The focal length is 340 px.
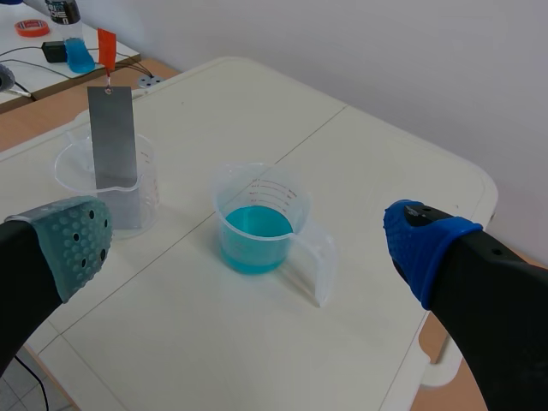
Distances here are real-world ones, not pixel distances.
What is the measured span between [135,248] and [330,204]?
23.4 cm

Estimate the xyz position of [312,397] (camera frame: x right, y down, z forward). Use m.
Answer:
(0.028, 0.163, 0.279)

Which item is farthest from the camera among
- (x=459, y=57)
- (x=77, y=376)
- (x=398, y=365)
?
(x=459, y=57)

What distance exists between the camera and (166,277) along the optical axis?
1.113 feet

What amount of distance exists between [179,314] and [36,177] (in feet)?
0.85

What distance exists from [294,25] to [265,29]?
0.08 metres

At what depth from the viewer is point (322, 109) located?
1.847ft

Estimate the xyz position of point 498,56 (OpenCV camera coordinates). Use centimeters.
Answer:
(35.2, -23.5, 52.9)

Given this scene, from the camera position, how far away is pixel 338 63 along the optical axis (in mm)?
696

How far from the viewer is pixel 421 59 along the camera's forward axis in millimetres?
598

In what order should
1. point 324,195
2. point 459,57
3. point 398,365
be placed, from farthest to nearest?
point 459,57, point 324,195, point 398,365

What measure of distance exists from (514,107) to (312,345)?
1.734 feet

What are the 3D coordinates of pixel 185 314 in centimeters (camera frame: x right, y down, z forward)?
(-8.9, 10.5, 31.6)

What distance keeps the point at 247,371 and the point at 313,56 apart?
64.2 cm

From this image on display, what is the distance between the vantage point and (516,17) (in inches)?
19.32

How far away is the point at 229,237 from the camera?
1.010ft

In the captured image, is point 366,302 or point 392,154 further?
point 392,154

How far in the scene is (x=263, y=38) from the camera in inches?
30.34

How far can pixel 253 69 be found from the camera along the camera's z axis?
0.63 metres

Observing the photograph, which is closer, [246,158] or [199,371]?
[199,371]

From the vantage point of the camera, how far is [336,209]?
1.386 ft

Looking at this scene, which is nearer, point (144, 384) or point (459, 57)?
point (144, 384)

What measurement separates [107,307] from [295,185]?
0.21 metres
